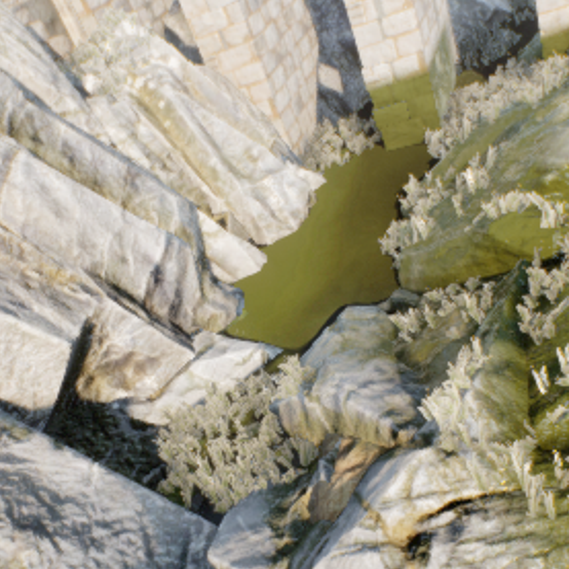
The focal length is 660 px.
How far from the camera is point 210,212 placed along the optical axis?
40.4ft

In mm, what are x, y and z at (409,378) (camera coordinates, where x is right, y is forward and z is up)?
(1310, 6911, -1027)

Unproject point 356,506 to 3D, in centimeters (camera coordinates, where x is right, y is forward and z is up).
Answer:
(61, 550, -193)

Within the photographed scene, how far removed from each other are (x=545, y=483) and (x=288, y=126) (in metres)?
10.5

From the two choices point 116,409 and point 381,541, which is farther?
point 116,409

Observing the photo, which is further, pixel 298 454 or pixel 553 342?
pixel 298 454

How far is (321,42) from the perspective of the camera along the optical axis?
16549mm

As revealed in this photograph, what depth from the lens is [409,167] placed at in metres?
12.6

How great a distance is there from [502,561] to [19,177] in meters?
6.70

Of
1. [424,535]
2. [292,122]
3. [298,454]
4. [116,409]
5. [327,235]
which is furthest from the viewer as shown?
[292,122]

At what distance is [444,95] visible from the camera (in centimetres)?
1378

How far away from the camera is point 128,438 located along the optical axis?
26.4 ft

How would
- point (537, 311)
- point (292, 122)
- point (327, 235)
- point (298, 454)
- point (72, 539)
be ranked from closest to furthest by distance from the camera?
point (72, 539), point (537, 311), point (298, 454), point (327, 235), point (292, 122)

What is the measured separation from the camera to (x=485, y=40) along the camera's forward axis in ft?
54.0

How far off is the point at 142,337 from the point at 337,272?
3.41 metres

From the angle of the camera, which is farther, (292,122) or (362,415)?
(292,122)

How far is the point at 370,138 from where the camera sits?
14.0 m

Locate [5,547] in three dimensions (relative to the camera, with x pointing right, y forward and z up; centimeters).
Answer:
(-250, 554, -236)

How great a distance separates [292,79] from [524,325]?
9897 mm

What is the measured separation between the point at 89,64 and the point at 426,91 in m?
6.22

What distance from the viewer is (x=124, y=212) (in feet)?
29.8

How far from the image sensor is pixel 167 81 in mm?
12444

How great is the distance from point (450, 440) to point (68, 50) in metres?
11.8
